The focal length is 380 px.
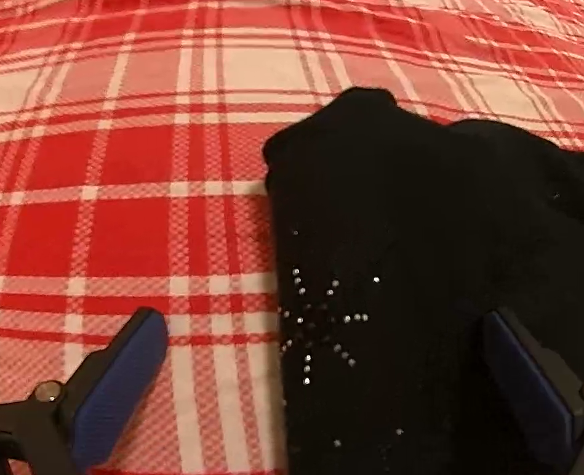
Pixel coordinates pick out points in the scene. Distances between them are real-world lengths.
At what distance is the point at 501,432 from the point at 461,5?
14.58 inches

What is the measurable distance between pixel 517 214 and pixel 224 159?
0.121 metres

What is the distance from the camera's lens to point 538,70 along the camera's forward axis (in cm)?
24.5

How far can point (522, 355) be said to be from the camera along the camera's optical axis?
0.271 ft

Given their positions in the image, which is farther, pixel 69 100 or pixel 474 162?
pixel 69 100

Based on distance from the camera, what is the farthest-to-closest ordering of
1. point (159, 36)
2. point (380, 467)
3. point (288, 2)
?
point (288, 2), point (159, 36), point (380, 467)

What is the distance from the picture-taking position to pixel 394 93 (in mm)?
196

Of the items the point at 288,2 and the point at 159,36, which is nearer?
the point at 159,36

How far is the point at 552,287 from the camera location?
11.2 cm

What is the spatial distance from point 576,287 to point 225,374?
13.0cm

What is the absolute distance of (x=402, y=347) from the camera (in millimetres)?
107

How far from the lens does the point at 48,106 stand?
0.167 metres

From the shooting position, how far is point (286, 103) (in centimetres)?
18.0

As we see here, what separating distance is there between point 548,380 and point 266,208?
115 mm

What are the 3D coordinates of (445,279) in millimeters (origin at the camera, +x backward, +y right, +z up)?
(-114, 49, -14)

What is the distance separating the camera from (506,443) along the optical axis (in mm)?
87

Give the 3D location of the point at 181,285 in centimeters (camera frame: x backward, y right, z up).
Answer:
(-12.8, -3.9, -1.7)

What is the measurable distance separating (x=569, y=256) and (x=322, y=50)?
7.04 inches

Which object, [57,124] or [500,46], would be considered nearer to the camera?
[57,124]

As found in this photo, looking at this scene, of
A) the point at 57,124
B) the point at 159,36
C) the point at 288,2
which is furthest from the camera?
the point at 288,2

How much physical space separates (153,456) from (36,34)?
0.283m

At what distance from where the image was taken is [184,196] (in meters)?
0.147

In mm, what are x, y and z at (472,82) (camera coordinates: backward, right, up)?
(-220, 123, 104)
